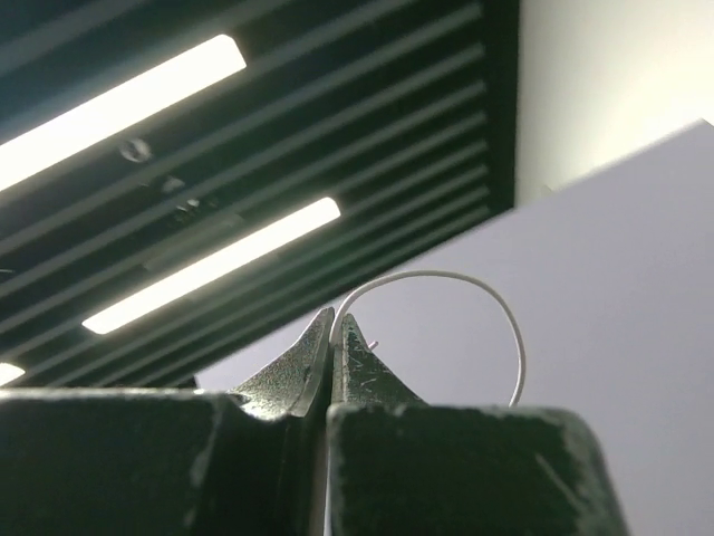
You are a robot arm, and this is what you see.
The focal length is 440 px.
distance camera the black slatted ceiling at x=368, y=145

296 cm

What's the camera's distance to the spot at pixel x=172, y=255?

301 cm

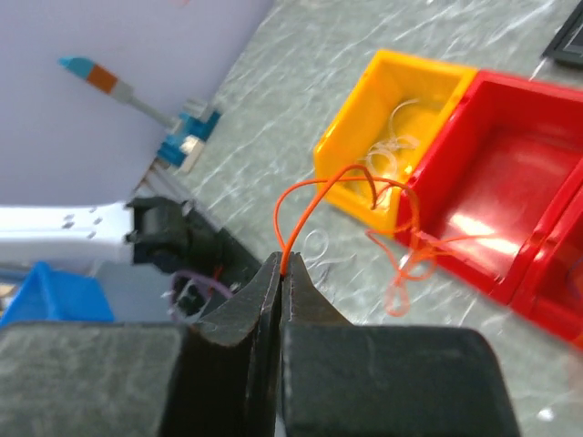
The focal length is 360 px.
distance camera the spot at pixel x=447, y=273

37 cm

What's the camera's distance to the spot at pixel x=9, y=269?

63 cm

